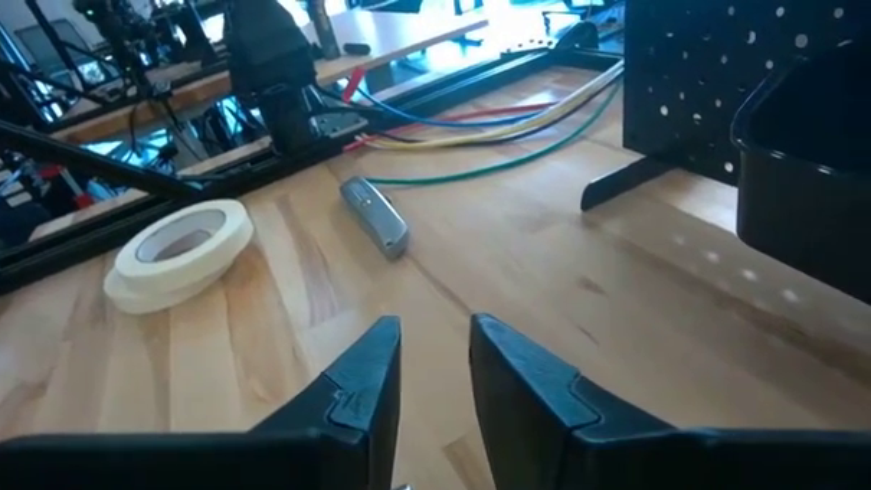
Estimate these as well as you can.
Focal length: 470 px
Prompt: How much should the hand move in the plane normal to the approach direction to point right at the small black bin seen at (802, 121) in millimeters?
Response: right by 123; up by 43

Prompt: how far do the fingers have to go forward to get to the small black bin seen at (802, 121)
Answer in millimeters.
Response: 67

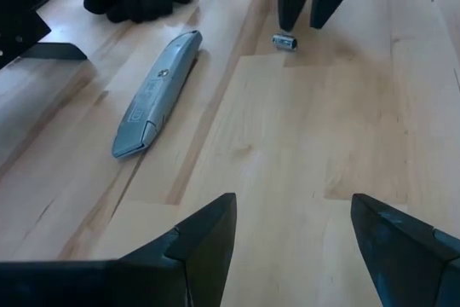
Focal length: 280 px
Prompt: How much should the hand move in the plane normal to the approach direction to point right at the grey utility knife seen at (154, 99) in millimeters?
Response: left by 101; up by 24

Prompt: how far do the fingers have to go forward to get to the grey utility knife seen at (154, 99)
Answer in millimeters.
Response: 120

